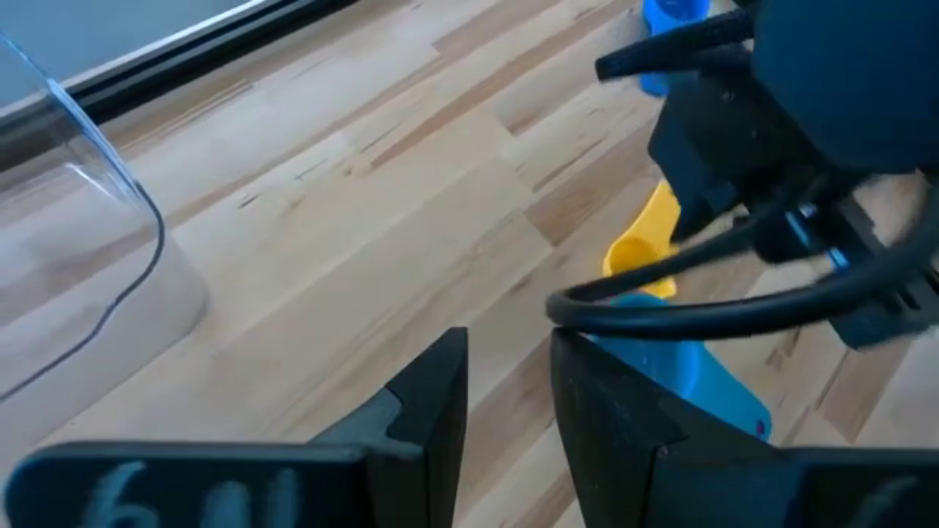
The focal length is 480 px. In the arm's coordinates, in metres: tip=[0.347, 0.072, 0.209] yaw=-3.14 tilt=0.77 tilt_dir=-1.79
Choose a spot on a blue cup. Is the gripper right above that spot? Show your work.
Blue cup: pixel (680, 364)
Where the gripper would land: (421, 425)
Error right in the image ≈ 0.147 m
Error up in the image ≈ 0.032 m
Image right, in the arm's axes = (cos(yaw), sin(yaw)) = (cos(-3.14), sin(-3.14)) = (-1.000, -0.002)
Image up, in the arm's axes = (-sin(yaw), cos(yaw)) = (0.002, -1.000)
Move = error right × image right + error up × image up = 0.147 × (-1.000, -0.002) + 0.032 × (0.002, -1.000) = (-0.147, -0.032) m
Goal = tip + move = (0.347, 0.072) + (-0.147, -0.032) = (0.200, 0.040) m
Distance to move = √((-0.147)² + (-0.032)²) = 0.150 m
Lined up (within 0.02 m)? 0.150 ≥ 0.02, so no
